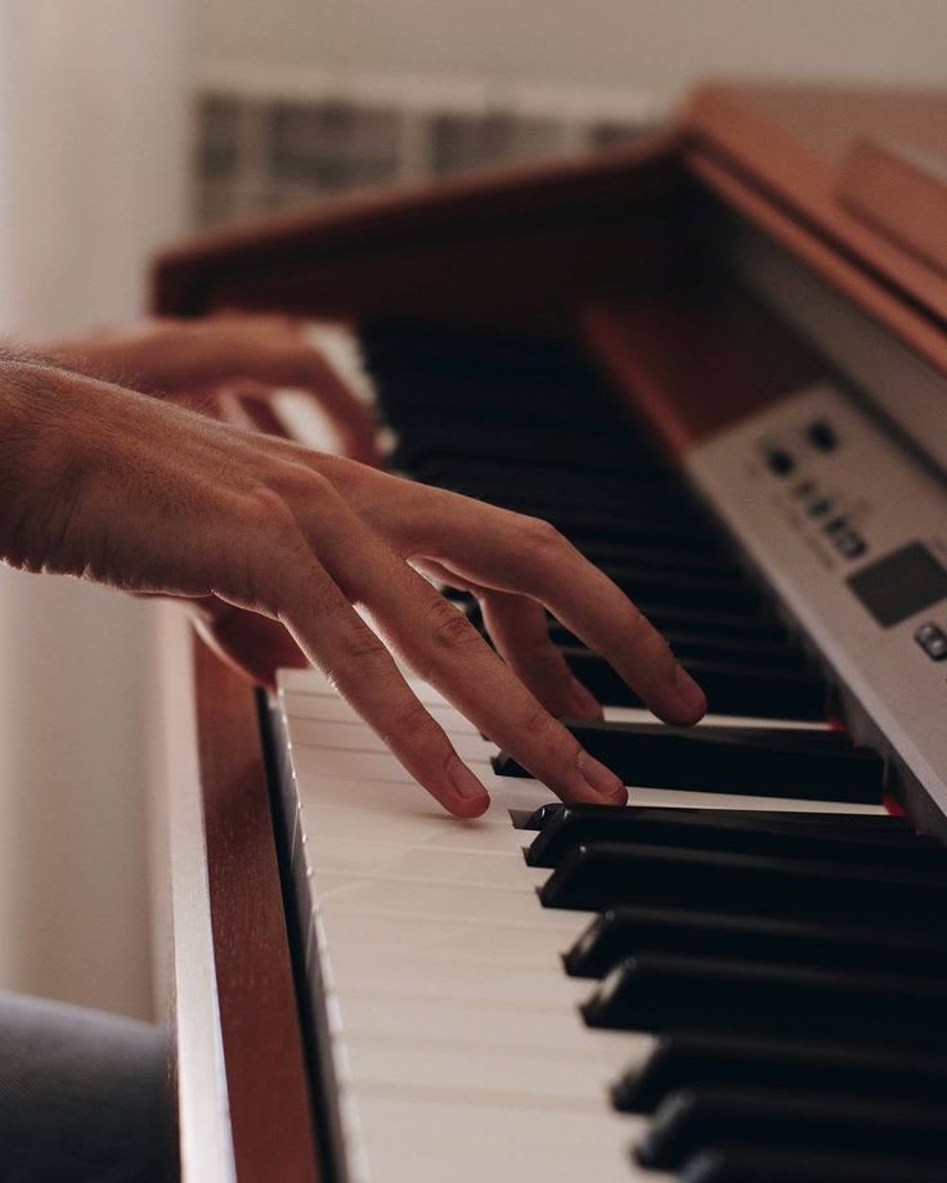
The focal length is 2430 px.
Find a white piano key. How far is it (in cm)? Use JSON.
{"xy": [484, 1028], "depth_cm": 43.4}
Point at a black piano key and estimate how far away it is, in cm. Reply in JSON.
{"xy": [731, 835], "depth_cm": 49.9}
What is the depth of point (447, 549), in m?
0.540
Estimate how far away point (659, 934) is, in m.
0.459
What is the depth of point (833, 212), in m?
0.679
